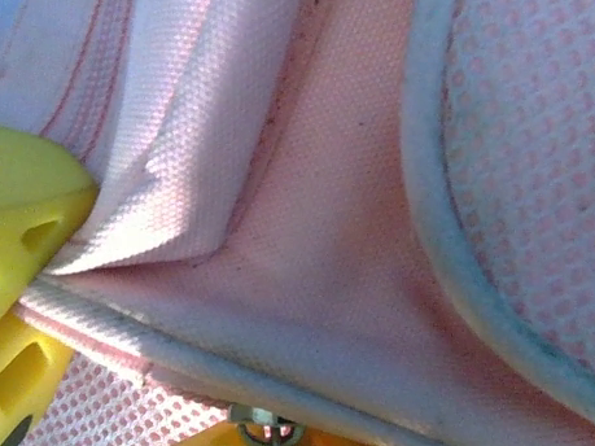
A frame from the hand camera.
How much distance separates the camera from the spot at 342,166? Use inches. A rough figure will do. around 3 in
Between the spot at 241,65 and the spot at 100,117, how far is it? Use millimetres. around 34 mm
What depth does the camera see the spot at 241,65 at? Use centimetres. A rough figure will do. around 7 cm
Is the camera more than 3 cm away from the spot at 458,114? yep
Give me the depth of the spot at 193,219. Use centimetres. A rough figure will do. around 8 cm
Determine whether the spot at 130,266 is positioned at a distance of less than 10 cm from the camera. yep
